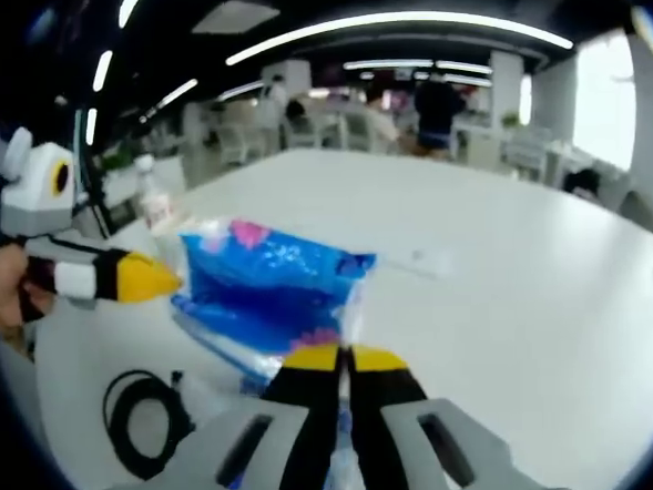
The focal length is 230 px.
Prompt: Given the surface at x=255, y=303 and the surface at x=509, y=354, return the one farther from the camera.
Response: the surface at x=509, y=354

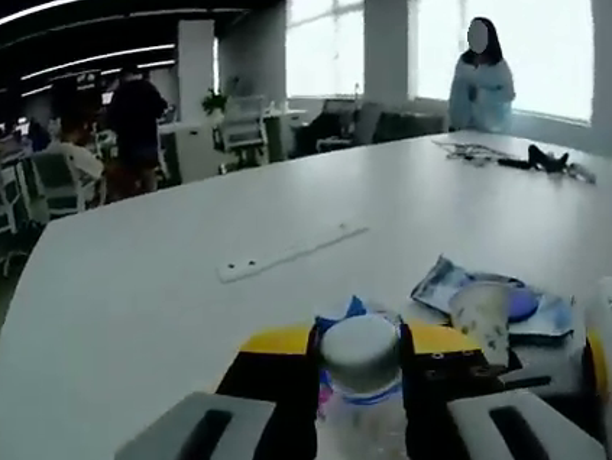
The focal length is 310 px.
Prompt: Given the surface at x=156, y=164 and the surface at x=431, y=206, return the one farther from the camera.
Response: the surface at x=156, y=164

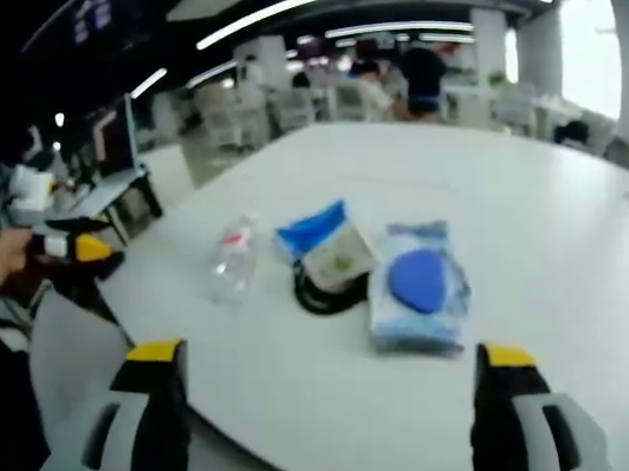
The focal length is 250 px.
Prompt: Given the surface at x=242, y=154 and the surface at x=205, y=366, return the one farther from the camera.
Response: the surface at x=242, y=154

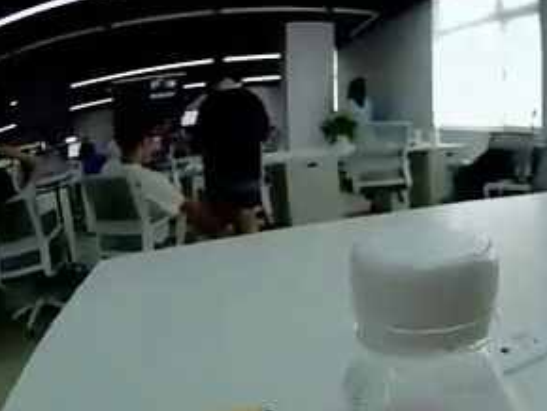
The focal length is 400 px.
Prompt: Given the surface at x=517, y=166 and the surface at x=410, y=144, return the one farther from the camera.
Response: the surface at x=410, y=144

